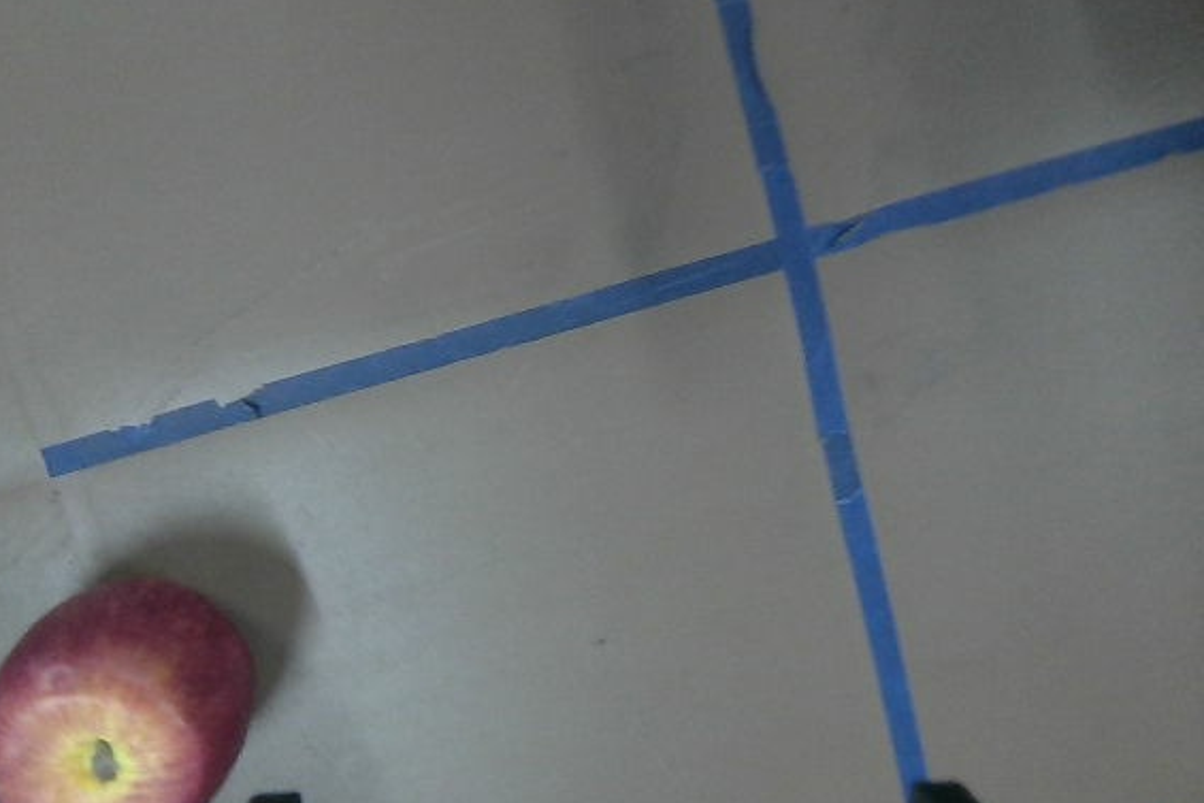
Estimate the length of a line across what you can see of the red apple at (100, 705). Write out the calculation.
Actual size: about 6.8 cm
Edges: (21, 642), (211, 793)
Size in pixels = sqrt((211 - 21)^2 + (793 - 642)^2) = 243 px
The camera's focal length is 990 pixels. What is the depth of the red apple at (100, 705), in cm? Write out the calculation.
Depth = focal length * actual size / size in pixels = 990 * 6.8 / 243 = 27.7 cm
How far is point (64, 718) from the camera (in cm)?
26.7
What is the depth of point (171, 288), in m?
0.307
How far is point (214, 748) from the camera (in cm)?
28.0
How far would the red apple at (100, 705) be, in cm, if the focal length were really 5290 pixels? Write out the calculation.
Depth = focal length * actual size / size in pixels = 5290 * 6.8 / 243 = 148.0 cm
